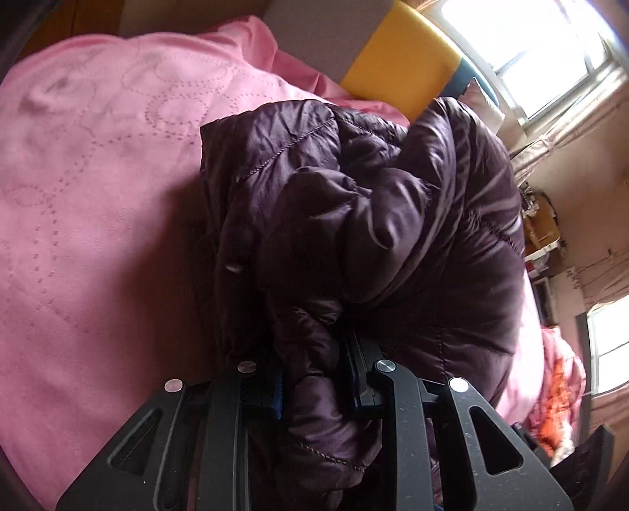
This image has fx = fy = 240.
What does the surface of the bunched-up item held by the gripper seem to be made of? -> It seems to be made of a shiny, padded synthetic fabric such as nylon.
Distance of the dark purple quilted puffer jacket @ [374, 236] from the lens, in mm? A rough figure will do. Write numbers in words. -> Seventy-eight millimetres
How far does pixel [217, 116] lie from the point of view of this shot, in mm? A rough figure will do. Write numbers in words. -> One hundred seventy-seven millimetres
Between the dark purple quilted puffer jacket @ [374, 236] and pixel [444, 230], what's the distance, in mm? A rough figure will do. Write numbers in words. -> Forty-seven millimetres
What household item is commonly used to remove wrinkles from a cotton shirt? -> A clothes iron
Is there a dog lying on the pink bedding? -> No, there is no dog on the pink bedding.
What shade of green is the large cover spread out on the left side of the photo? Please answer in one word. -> Pink
